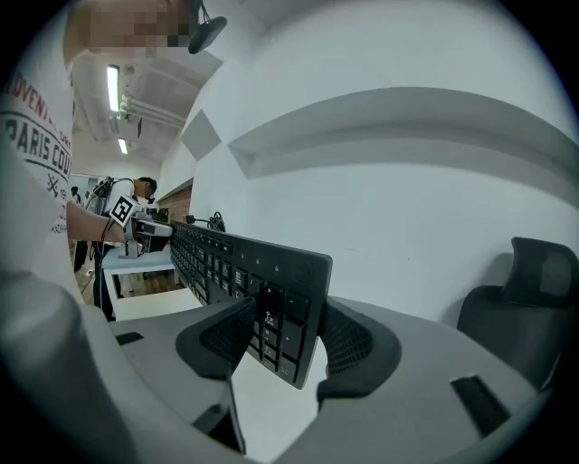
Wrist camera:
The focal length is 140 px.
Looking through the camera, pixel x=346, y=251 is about 17 inches away.
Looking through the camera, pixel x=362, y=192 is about 16 inches away.
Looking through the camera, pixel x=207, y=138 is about 24 inches away.
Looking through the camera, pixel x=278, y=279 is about 4 inches away.
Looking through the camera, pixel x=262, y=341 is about 4 inches away.
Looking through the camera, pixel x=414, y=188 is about 12 inches away.
